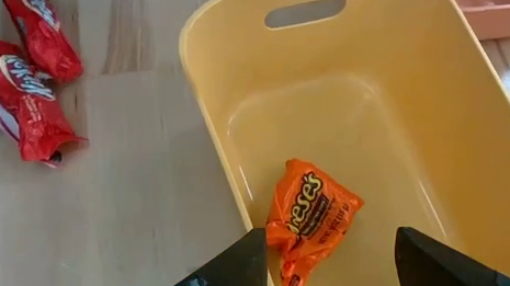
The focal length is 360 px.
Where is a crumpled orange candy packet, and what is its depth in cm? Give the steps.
Position in the image: (312, 216)
Edge pixels: (271, 208), (331, 252)
Size in the image = √((331 - 271)² + (252 - 208)²) = 74 px
Physical size ≈ 4.0 cm
Depth = focal length · physical size / size in the image = 360 · 4.0 / 74 = 19.5 cm
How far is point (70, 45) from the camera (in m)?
0.22
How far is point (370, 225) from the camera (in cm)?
22.1
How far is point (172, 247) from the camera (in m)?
0.20
